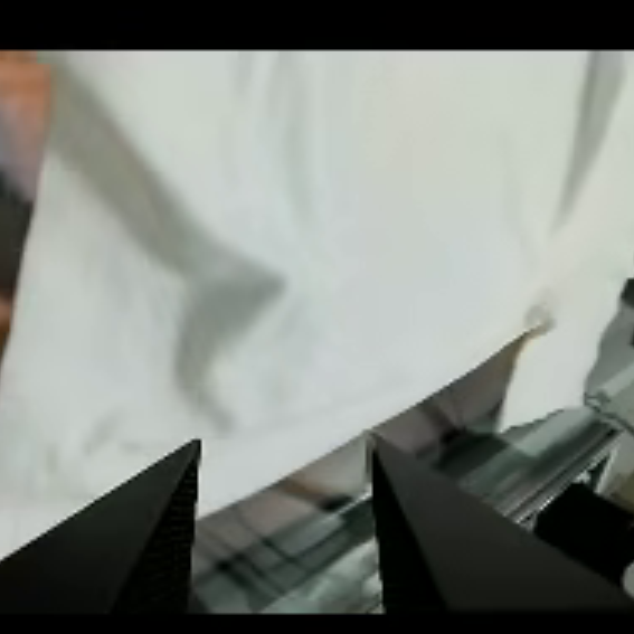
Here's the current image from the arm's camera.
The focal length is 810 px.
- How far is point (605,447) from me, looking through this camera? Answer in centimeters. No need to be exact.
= 92
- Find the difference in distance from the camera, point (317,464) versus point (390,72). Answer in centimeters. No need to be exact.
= 13
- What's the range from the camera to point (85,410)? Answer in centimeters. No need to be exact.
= 32
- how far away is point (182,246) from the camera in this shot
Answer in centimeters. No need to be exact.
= 32
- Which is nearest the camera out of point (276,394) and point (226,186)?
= point (226,186)
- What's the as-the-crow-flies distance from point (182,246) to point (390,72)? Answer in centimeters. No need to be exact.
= 13
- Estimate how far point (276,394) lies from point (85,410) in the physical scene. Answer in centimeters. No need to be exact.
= 12
